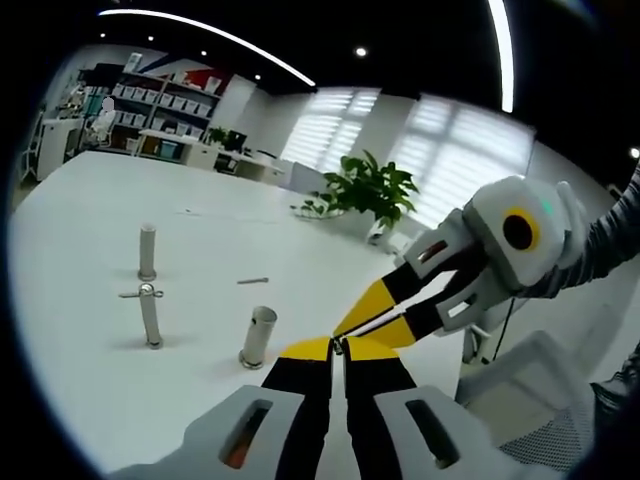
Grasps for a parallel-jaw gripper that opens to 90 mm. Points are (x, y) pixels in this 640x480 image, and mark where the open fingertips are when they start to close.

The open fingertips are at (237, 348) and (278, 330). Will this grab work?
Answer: Yes

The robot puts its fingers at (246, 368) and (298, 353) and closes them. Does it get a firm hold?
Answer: No

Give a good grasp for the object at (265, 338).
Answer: [[234, 328], [280, 346]]

